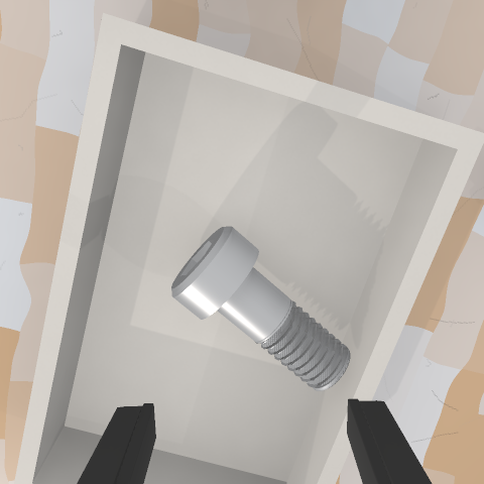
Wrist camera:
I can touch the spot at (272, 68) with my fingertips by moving 0.5 cm to the right, 7.1 cm up and 2.2 cm forward.
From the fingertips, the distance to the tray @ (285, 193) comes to 6.4 cm.
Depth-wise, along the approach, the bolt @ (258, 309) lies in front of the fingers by 3.2 cm.
